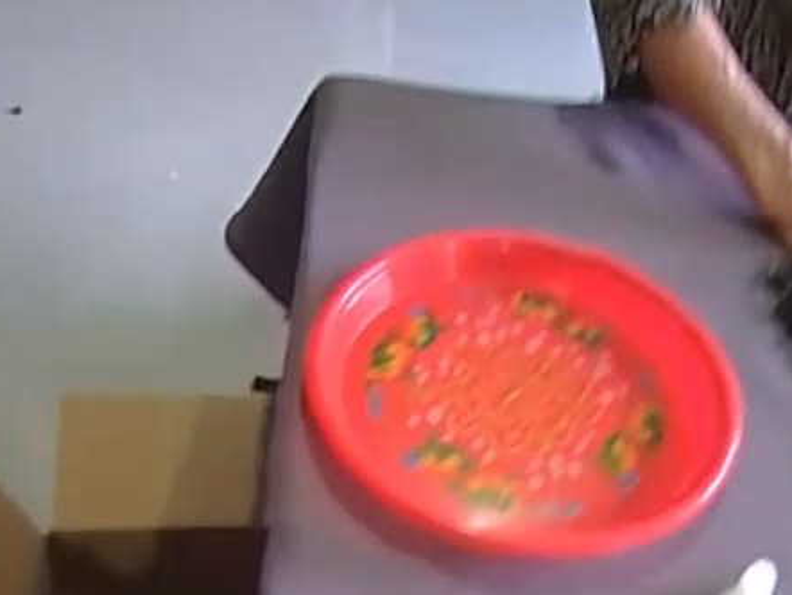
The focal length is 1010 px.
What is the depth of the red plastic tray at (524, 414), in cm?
59.0
